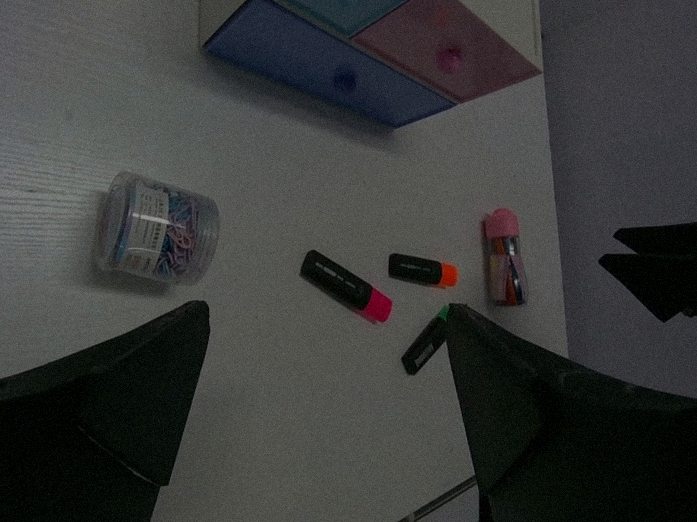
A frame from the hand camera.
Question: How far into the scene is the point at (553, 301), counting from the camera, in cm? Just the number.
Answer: 74.2

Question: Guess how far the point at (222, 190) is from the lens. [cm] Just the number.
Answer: 32.1

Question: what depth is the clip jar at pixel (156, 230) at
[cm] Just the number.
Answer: 23.1

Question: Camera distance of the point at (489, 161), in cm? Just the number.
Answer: 62.0

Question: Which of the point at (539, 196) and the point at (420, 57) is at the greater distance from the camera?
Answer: point at (539, 196)

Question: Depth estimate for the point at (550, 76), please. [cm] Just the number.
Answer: 84.3

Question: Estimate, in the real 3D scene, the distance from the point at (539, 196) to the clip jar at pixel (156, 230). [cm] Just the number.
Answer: 68.1

